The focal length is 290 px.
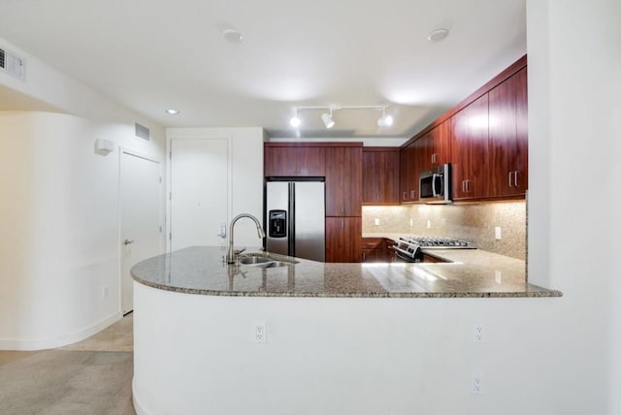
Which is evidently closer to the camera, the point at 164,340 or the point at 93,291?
the point at 164,340

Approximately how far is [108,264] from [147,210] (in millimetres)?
887

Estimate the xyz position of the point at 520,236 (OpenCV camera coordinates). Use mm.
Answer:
(1815, 247, 2479)

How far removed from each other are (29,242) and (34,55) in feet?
5.27

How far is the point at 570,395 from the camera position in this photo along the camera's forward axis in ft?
4.94

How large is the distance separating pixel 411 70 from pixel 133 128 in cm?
328

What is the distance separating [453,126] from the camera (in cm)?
290

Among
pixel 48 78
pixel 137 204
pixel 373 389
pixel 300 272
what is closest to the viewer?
pixel 373 389

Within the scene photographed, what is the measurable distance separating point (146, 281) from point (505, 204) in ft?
9.90

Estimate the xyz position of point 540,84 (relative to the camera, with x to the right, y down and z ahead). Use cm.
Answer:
(124, -66, 154)

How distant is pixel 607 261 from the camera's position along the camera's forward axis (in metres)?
1.51

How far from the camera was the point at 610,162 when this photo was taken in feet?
4.96

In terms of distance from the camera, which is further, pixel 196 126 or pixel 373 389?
pixel 196 126

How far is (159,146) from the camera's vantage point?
4.13m

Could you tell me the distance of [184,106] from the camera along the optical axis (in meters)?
3.37

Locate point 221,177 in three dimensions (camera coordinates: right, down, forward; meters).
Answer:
(-1.31, -0.44, 4.24)

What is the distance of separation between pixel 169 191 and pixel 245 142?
4.43 feet

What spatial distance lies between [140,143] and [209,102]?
47.6 inches

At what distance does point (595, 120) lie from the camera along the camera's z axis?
1510 mm

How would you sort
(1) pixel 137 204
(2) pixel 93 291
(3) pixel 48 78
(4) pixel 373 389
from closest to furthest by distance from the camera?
(4) pixel 373 389, (3) pixel 48 78, (2) pixel 93 291, (1) pixel 137 204

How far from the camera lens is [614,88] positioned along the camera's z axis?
151cm

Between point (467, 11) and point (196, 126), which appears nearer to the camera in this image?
point (467, 11)

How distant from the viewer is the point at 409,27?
74.4 inches
